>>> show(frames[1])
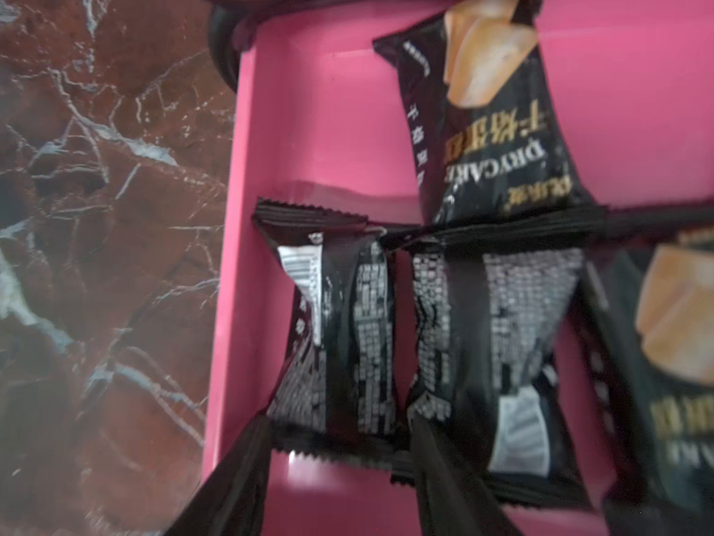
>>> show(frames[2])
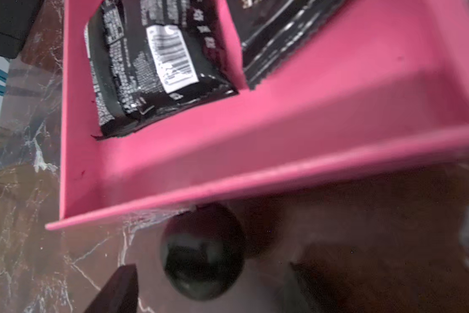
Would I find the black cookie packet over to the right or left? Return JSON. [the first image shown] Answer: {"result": "right"}
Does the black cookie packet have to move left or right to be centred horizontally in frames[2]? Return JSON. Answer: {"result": "right"}
